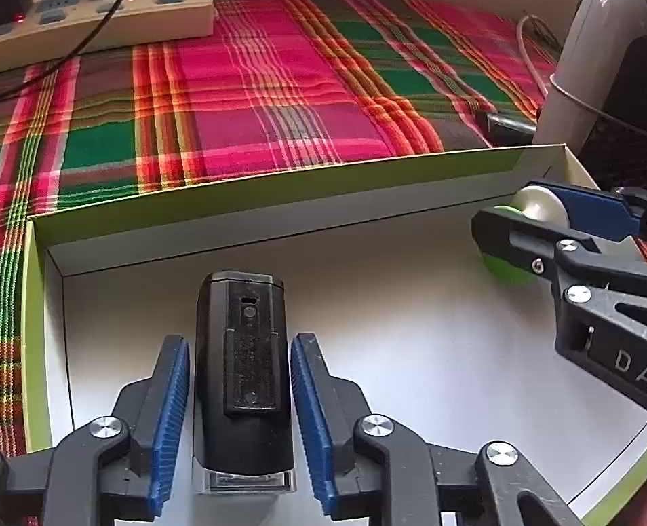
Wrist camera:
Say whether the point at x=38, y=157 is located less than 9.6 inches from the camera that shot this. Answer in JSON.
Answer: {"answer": true}
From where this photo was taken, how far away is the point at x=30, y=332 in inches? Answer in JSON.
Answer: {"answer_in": 3.4}
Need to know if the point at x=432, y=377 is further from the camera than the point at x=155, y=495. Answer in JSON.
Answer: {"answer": true}
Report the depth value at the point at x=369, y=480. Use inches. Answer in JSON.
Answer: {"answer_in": 2.8}
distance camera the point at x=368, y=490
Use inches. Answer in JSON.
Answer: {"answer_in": 2.8}
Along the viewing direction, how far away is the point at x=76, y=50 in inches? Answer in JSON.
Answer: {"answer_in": 7.7}
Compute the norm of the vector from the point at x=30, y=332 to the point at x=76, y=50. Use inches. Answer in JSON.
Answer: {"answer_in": 7.7}
